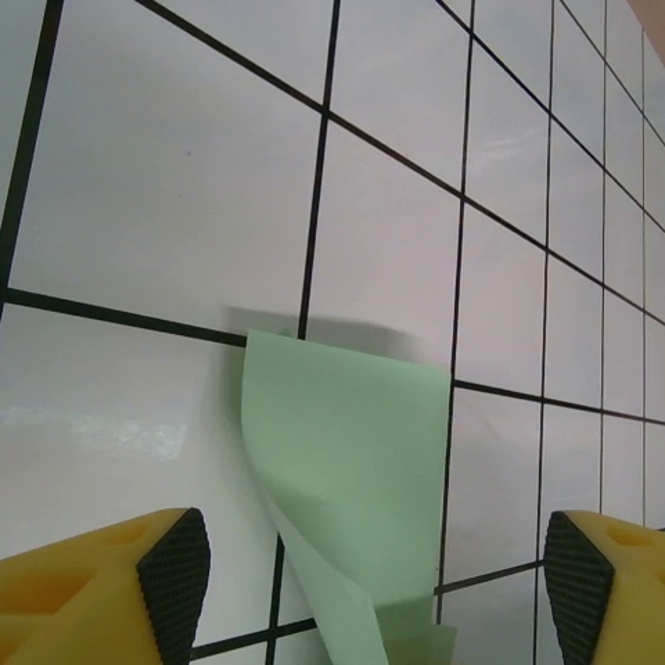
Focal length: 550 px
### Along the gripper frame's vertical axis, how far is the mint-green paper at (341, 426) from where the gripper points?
Down: 5.0 cm

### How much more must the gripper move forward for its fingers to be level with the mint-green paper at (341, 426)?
10.1 cm

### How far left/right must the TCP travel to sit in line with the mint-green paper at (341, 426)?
Left: 1.2 cm

